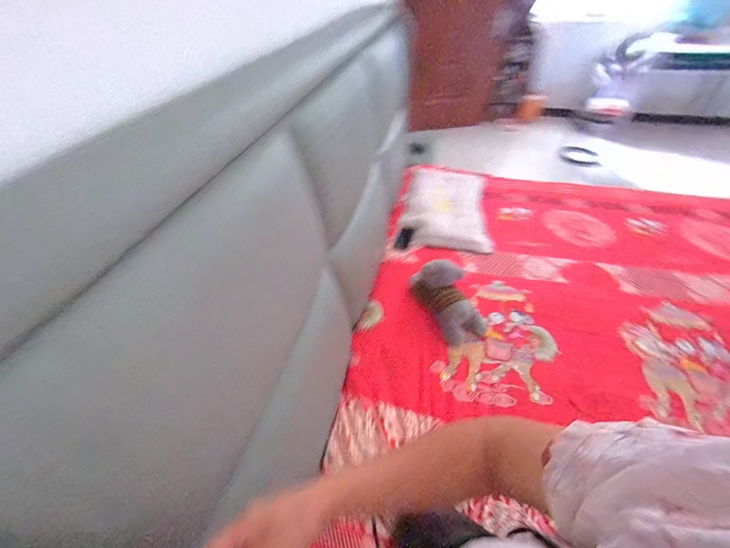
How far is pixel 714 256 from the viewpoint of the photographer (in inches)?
53.33

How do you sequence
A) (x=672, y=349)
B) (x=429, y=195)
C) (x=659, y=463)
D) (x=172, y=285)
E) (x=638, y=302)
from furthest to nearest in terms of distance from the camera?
(x=429, y=195), (x=638, y=302), (x=672, y=349), (x=172, y=285), (x=659, y=463)

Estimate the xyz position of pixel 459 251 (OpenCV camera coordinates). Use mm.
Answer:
(410, -99, 1361)

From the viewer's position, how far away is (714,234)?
1441 mm

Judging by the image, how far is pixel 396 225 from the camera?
4.601 feet

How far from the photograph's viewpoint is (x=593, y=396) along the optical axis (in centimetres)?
91.7

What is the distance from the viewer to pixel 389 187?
4.511 ft

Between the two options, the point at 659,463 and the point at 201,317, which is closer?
the point at 659,463

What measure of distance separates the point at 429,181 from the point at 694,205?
1.29 meters

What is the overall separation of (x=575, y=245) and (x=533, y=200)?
1.176 feet

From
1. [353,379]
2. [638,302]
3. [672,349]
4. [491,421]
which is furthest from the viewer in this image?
[638,302]

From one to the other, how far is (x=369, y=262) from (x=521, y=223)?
2.526 ft

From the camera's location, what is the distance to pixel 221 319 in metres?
0.68

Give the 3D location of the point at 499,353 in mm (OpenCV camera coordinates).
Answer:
(436, 257, 1019)

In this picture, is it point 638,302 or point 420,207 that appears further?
point 420,207

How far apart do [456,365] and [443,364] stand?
41 millimetres

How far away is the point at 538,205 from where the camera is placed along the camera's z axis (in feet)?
5.27

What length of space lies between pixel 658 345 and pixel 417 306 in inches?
31.59

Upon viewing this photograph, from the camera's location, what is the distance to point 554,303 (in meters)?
1.15

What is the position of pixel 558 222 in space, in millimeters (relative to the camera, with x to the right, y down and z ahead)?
(919, -244, 1490)

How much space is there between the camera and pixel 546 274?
123.7 cm

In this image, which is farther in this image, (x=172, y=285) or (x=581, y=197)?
(x=581, y=197)

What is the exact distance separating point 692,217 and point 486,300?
122.4cm
